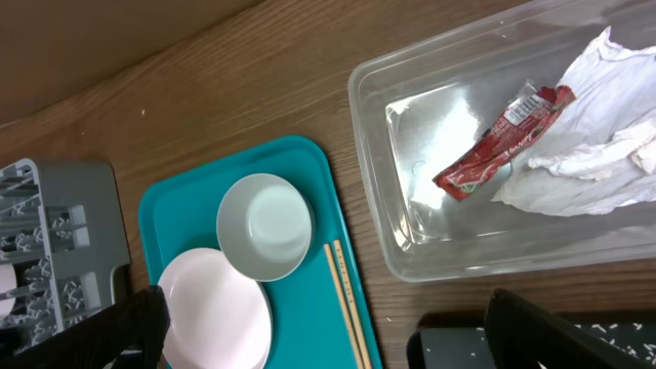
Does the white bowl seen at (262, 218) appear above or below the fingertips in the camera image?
above

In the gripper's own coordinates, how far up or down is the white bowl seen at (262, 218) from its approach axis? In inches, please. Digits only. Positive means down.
5.6

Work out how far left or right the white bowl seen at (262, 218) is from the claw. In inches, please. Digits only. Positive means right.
-3.2

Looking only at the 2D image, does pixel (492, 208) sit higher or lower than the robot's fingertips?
higher

